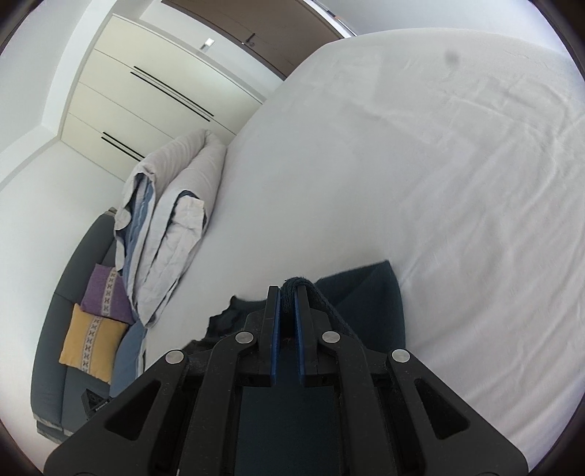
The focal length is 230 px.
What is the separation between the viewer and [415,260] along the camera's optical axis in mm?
188

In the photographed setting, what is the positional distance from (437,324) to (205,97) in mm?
2215

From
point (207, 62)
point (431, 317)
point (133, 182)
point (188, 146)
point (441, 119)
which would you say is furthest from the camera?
point (207, 62)

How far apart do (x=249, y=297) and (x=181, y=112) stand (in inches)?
81.94

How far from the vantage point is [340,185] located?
0.322m

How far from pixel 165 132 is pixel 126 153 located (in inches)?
22.13

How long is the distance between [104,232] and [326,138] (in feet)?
6.512

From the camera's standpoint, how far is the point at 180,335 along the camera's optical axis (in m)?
0.549

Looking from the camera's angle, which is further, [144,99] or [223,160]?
[144,99]

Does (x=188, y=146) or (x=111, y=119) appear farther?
(x=111, y=119)

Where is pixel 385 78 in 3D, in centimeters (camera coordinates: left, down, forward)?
(-20.1, -32.4, 34.3)

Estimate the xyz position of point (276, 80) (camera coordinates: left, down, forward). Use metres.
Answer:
(0.123, -1.788, 2.111)

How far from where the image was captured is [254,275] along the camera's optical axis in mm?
390

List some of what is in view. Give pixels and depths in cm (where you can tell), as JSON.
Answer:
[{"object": "yellow cushion", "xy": [91, 347]}, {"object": "purple cushion", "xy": [106, 290], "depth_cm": 110.0}, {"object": "duvet", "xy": [171, 227], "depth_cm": 68.6}]

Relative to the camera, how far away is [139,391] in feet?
0.148

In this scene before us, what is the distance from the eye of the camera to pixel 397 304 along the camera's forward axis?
17.2 centimetres

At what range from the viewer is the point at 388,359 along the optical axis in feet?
0.208

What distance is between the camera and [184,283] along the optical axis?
0.699 metres
